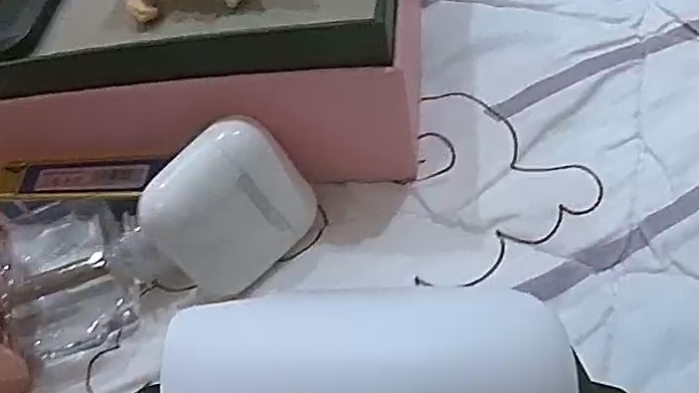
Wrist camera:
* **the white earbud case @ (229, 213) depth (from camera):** 6.2 in
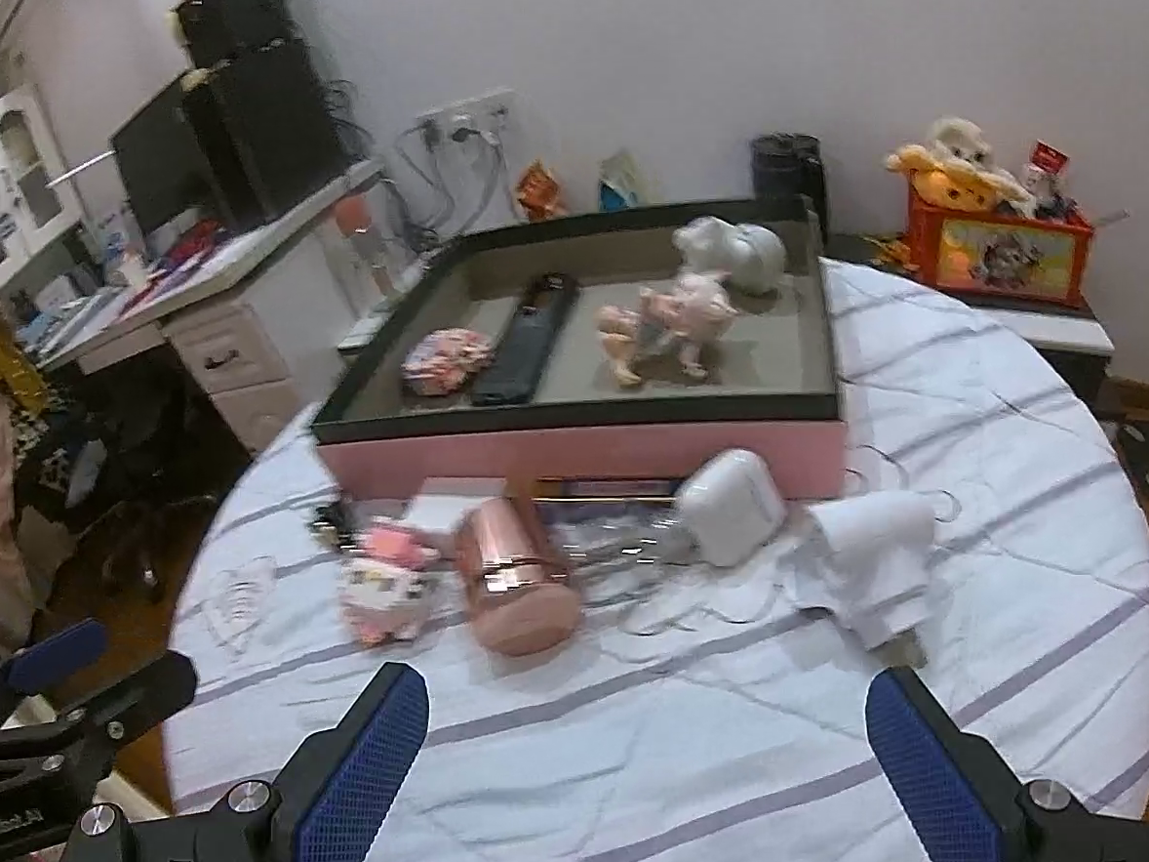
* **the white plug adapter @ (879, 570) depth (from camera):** 7.8 in
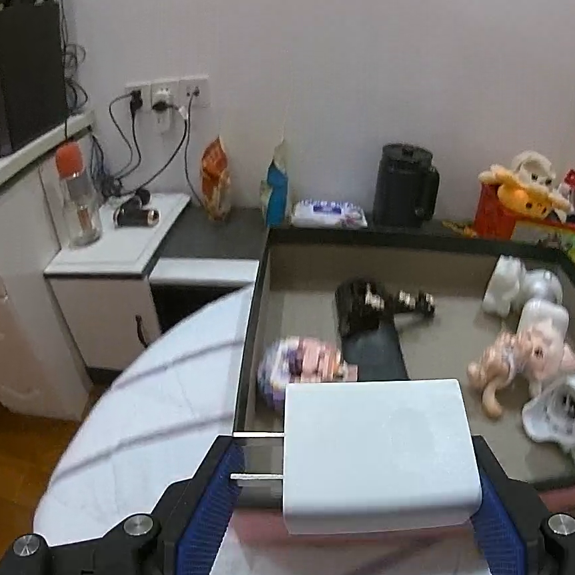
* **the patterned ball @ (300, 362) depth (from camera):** 10.3 in
